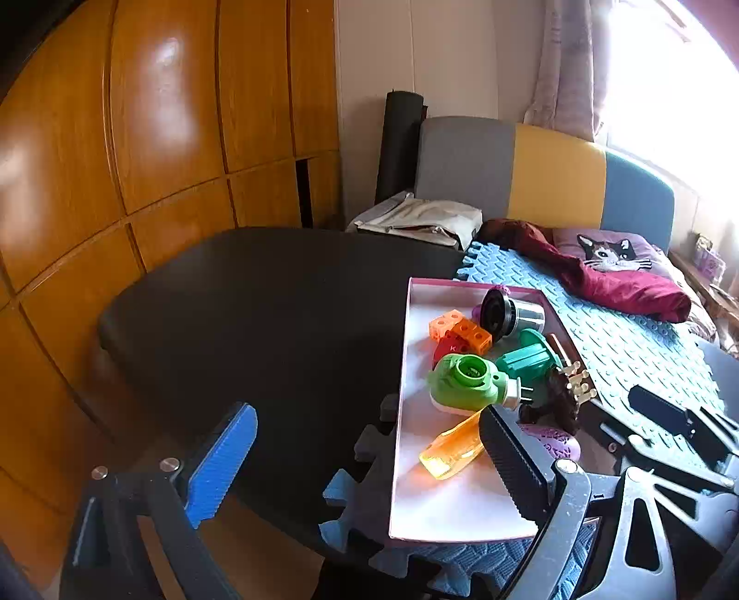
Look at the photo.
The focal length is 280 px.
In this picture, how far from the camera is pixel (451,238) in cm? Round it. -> 62
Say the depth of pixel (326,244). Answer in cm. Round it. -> 58
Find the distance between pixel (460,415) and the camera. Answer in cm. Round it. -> 23
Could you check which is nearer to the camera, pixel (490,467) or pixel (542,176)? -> pixel (490,467)
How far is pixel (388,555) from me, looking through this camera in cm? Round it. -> 14
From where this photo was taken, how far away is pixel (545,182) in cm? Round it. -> 78
